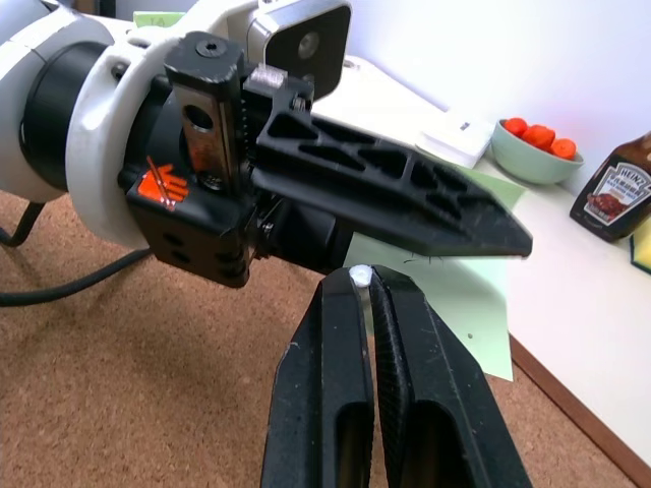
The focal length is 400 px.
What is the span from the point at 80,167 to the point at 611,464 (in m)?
0.278

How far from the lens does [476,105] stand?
700mm

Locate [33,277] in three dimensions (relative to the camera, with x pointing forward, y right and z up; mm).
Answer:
(194, -140, -16)

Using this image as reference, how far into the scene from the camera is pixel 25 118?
0.354 feet

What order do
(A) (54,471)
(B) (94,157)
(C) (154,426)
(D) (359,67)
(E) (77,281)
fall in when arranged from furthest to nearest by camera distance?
(D) (359,67) > (E) (77,281) > (C) (154,426) > (A) (54,471) > (B) (94,157)

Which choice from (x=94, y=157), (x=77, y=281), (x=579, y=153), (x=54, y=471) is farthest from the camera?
(x=579, y=153)

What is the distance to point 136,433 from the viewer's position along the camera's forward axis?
152mm

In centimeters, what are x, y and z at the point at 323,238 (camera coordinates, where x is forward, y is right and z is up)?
(12.9, 0.1, 0.2)

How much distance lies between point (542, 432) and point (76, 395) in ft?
0.746

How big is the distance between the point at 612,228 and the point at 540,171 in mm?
113

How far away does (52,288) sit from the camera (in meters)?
0.191

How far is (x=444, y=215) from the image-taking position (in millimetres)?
104

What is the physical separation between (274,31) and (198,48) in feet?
0.146

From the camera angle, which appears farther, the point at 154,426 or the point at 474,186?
the point at 154,426

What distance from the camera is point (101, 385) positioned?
0.533ft

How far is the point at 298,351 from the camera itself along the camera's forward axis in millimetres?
68

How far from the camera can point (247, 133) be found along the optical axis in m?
0.109

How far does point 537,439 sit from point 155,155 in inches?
8.94

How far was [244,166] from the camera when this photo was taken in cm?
10.1

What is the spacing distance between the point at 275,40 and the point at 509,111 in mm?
644

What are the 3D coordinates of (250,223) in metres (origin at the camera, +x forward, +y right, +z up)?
(0.108, -0.019, 0.006)

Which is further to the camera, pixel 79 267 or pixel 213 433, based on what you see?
pixel 79 267

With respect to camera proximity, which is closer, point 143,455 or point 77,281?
point 143,455
